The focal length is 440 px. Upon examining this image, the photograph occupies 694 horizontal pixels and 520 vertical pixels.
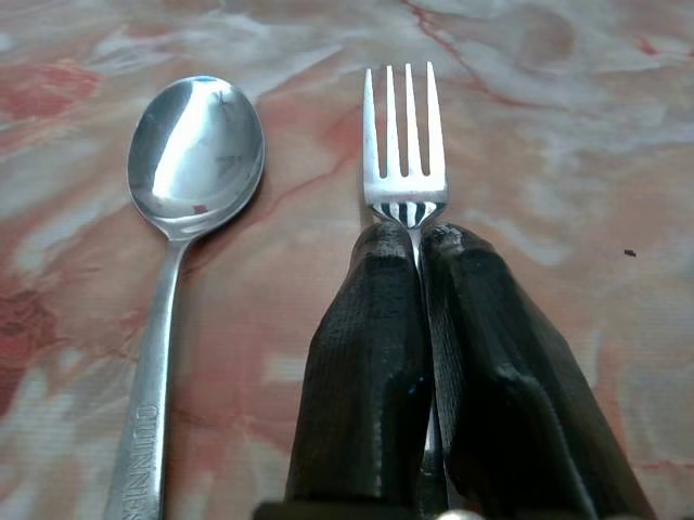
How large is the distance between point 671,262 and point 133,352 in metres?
0.146

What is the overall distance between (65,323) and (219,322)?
39 mm

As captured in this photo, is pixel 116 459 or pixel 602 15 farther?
pixel 602 15

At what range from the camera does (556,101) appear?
0.586 ft

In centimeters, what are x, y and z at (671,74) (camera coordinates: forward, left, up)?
(19.4, -14.4, 8.2)

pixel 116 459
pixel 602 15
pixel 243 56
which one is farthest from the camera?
pixel 602 15

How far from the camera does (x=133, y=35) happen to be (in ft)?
0.691

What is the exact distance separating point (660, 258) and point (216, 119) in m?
0.135

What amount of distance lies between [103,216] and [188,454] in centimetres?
8.0

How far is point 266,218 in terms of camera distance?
0.435ft

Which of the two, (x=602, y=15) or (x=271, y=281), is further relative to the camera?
(x=602, y=15)

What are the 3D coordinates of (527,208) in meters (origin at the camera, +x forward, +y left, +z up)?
(0.137, -0.057, 0.016)

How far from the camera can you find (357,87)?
18.1 cm

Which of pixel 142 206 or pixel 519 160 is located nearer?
pixel 142 206

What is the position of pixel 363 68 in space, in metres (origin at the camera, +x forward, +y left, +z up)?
(0.191, -0.008, 0.083)

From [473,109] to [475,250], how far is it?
0.363 ft

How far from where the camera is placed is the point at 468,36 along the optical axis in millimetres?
214

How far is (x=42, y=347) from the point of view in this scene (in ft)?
0.348

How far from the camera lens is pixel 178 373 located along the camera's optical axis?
102 millimetres

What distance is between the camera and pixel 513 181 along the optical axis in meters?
0.145

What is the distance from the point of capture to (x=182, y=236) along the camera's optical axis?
4.67 inches

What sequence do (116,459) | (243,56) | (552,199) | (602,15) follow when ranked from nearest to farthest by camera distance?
(116,459)
(552,199)
(243,56)
(602,15)

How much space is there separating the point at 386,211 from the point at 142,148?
75 mm
